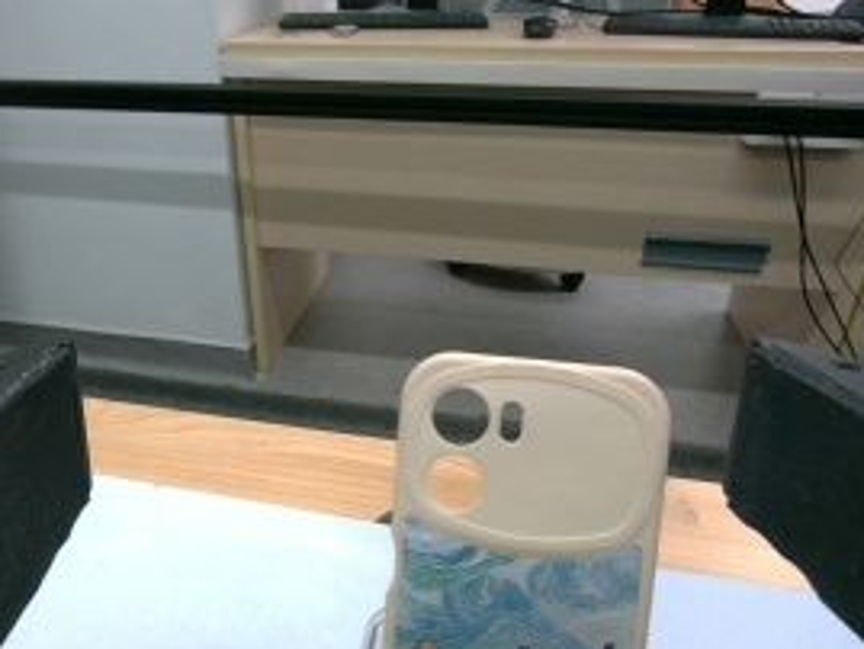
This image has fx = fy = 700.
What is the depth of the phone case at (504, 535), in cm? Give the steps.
True size ≈ 7.8 cm
Opposite edges: (398, 527), (657, 547)
Apparent size = √((657 − 398)² + (547 − 527)²) = 260 px
Depth = focal length × true size ÷ apparent size = 700 × 7.8 ÷ 260 = 21.0 cm
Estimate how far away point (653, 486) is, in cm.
20.7
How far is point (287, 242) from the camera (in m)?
1.518
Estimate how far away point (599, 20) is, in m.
1.489
